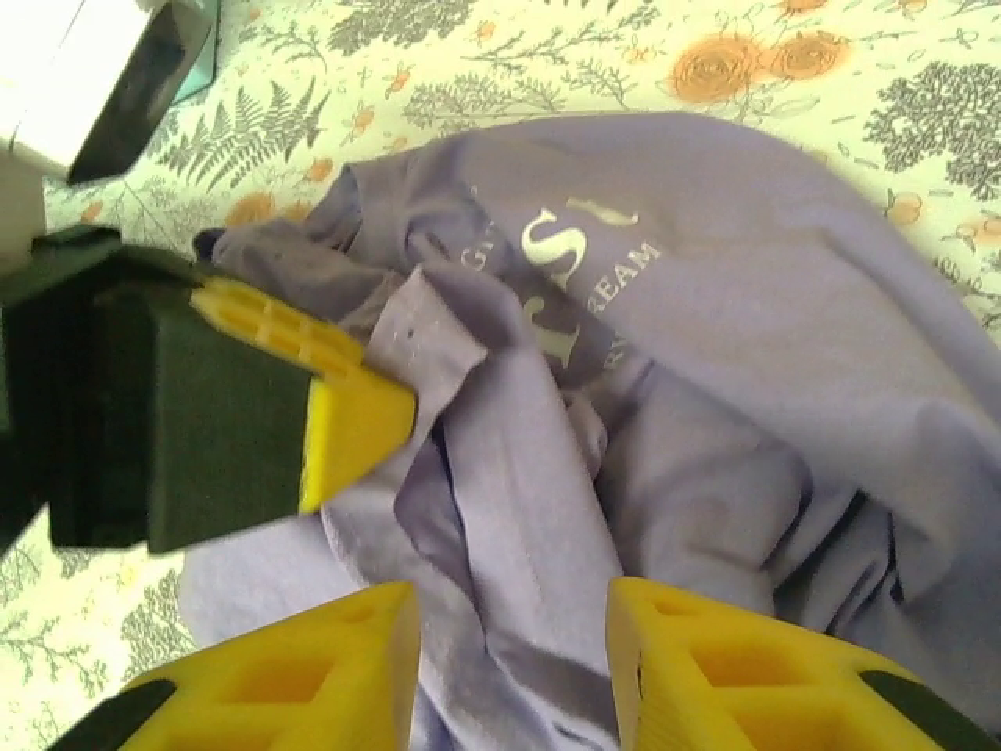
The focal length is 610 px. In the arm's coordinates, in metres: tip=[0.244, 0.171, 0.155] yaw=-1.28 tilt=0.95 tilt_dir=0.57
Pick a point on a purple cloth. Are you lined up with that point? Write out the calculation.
Purple cloth: at (693, 376)
Spot straight below the gripper: (659, 645)
Error right in the picture ≈ 0.028 m
Error up in the picture ≈ 0.073 m
Picture right, in the arm's axes = (cos(yaw), sin(yaw)) = (cos(-1.28), sin(-1.28)) = (0.287, -0.958)
Picture up, in the arm's axes = (-sin(yaw), cos(yaw)) = (0.958, 0.287)
Move = error right × picture right + error up × picture up = 0.028 × (0.287, -0.958) + 0.073 × (0.958, 0.287) = (0.078, -0.006) m
Target = tip + move = (0.244, 0.171) + (0.078, -0.006) = (0.322, 0.165) m
Length of the move = √(0.078² + (-0.006)²) = 0.078 m
Lined up (within 0.02 m)? 0.078 ≥ 0.02, so no
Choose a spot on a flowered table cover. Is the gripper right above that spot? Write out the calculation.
Flowered table cover: at (884, 86)
Spot straight below the gripper: (659, 645)
Error right in the picture ≈ 0.126 m
Error up in the picture ≈ 0.219 m
Picture right, in the arm's axes = (cos(yaw), sin(yaw)) = (cos(-1.28), sin(-1.28)) = (0.287, -0.958)
Picture up, in the arm's axes = (-sin(yaw), cos(yaw)) = (0.958, 0.287)
Move = error right × picture right + error up × picture up = 0.126 × (0.287, -0.958) + 0.219 × (0.958, 0.287) = (0.246, -0.058) m
Target = tip + move = (0.244, 0.171) + (0.246, -0.058) = (0.490, 0.113) m
Length of the move = √(0.246² + (-0.058)²) = 0.253 m
Lined up (within 0.02 m)? 0.253 ≥ 0.02, so no
